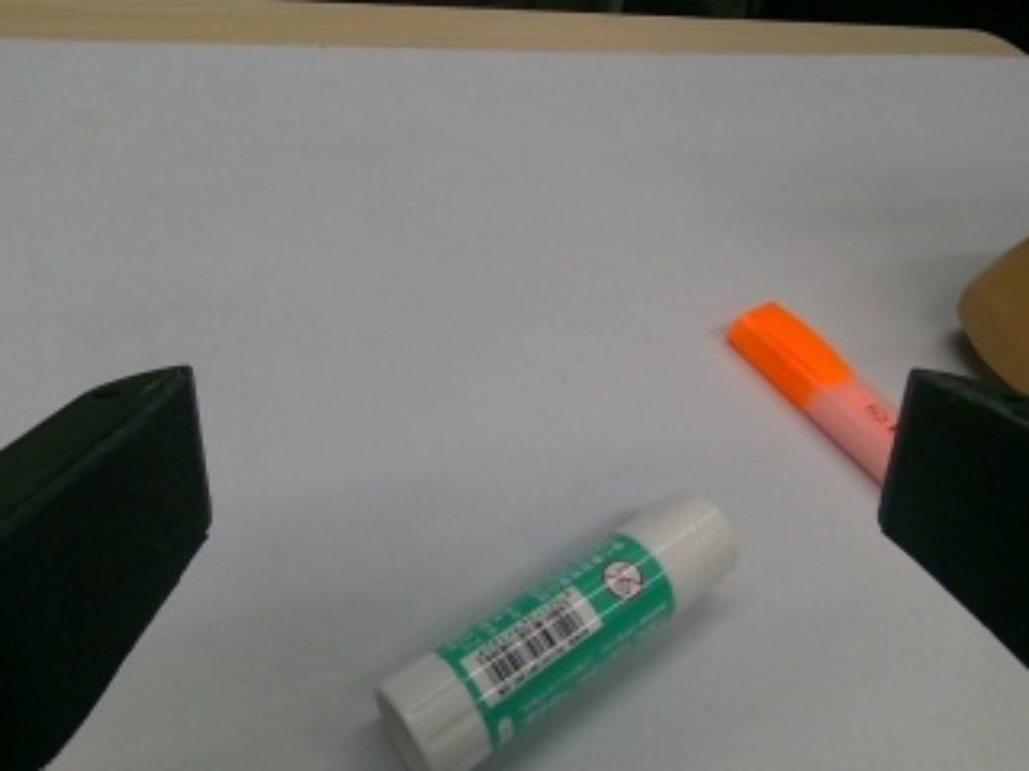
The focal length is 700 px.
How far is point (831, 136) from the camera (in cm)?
38.6
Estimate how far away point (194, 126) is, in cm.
29.4
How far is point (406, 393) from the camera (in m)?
0.225
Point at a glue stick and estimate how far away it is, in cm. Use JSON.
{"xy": [471, 692], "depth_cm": 14.8}
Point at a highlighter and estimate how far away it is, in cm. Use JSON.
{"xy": [770, 335], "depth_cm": 25.4}
